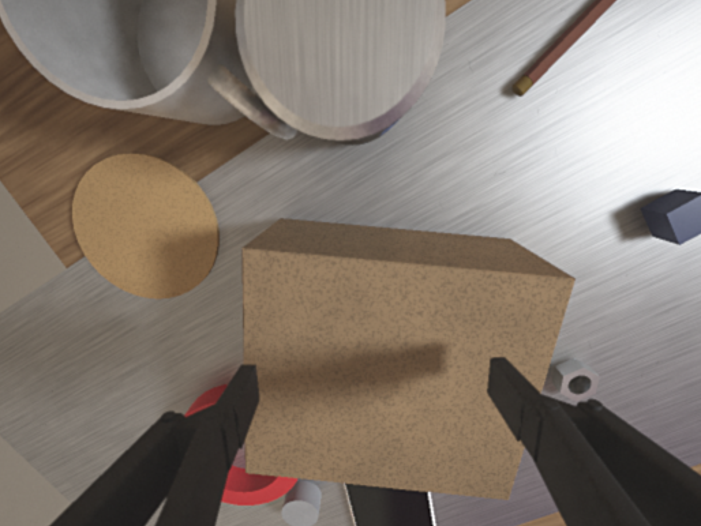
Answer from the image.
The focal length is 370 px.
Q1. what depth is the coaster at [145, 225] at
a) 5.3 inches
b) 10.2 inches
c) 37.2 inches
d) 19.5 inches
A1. b

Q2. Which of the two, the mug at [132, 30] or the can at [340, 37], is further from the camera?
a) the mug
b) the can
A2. a

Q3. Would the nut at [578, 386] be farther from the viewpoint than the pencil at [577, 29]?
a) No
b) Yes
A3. b

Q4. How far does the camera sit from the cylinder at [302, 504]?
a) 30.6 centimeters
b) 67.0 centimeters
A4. a

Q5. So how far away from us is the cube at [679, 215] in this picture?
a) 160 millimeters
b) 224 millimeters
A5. b

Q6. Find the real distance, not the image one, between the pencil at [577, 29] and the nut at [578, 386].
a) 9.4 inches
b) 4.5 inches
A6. a

